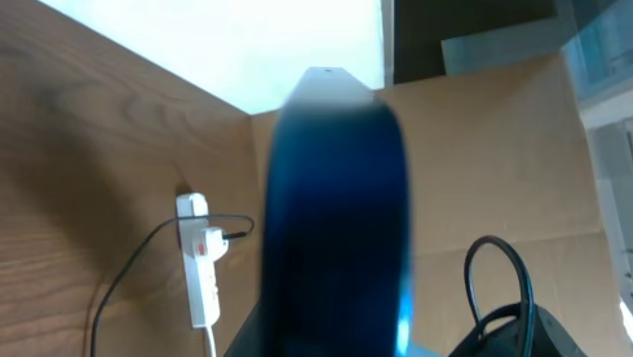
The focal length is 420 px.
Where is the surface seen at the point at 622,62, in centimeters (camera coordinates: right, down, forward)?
(211.1, -79.9, 285.9)

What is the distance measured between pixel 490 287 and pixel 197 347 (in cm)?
65.5

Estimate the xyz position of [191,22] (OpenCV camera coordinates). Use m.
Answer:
(-0.163, -0.204, 0.539)

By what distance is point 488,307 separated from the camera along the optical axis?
0.958 meters

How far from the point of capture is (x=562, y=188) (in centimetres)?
92.8

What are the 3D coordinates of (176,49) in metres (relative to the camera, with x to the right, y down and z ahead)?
(-0.210, -0.193, 0.621)

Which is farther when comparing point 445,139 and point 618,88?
point 618,88

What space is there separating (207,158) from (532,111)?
2.367 ft

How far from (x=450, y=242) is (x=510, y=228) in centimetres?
13.7

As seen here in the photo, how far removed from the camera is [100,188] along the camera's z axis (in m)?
0.486

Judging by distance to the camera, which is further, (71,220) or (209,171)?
(209,171)

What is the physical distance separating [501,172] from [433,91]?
244 mm

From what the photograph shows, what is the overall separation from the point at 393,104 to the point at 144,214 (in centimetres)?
65.3

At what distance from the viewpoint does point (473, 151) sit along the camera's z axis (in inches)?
38.17

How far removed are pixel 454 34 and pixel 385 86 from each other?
0.192 m

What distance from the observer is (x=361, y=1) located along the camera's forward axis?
56.6cm

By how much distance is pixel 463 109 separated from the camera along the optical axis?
0.975 meters

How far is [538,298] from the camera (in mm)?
935

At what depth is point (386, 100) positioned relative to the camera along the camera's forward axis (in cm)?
101.7

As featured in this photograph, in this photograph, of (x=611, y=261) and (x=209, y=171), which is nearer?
(x=209, y=171)

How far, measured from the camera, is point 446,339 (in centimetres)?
97.1

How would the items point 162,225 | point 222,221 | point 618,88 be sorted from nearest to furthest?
point 162,225
point 222,221
point 618,88

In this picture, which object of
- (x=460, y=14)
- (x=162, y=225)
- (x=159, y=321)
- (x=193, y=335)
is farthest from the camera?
(x=460, y=14)
